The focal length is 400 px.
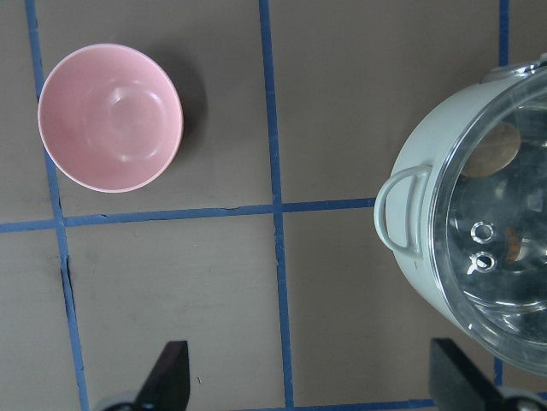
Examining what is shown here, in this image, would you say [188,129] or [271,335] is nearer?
[188,129]

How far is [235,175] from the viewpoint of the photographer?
42.3 cm

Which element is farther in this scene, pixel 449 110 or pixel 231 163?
pixel 231 163

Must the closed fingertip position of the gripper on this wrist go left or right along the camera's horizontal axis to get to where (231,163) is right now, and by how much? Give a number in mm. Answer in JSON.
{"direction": "left", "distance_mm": 61}

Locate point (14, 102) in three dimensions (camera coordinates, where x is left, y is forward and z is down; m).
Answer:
(0.279, 0.417, -0.108)

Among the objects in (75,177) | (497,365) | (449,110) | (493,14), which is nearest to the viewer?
(449,110)

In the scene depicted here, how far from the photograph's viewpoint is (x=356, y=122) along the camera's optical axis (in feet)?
1.36

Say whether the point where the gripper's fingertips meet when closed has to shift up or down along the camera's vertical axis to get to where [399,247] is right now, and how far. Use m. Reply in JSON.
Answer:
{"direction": "up", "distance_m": 0.025}

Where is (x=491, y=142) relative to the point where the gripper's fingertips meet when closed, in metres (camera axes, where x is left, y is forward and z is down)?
(-0.174, 0.182, -0.112)

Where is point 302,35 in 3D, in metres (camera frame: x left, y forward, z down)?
(-0.026, 0.403, -0.172)

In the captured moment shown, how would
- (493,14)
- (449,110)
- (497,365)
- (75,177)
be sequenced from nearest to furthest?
(449,110), (75,177), (493,14), (497,365)

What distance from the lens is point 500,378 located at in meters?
0.45

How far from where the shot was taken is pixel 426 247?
298 mm

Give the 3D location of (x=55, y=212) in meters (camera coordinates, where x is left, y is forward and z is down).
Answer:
(0.242, 0.432, 0.009)

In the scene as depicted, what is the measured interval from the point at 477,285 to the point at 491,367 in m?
0.14

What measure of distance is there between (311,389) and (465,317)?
222mm

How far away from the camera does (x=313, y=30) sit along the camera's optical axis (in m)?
0.40

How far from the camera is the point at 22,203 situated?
1.414 feet

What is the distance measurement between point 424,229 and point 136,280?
310mm

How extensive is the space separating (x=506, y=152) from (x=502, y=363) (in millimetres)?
253

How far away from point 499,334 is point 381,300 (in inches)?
5.54

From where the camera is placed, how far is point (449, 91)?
16.04 inches

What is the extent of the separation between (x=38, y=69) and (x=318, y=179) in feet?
1.03

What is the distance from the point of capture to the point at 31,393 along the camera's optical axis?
0.46 meters

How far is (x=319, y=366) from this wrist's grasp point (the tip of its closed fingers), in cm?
31.7

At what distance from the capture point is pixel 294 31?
0.40 meters

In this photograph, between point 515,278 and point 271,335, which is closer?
point 515,278
